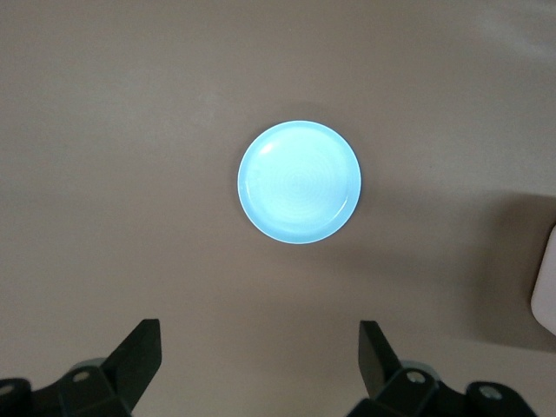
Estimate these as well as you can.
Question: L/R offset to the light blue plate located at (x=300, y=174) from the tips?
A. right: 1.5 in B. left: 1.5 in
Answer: A

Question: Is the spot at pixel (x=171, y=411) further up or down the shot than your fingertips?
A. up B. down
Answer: B

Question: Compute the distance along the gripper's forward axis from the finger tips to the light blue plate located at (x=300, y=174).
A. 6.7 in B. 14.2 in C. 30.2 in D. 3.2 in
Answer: B

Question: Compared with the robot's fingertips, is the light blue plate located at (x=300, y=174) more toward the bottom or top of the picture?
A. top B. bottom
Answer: A

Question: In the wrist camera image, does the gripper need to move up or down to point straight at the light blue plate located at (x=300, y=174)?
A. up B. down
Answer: A

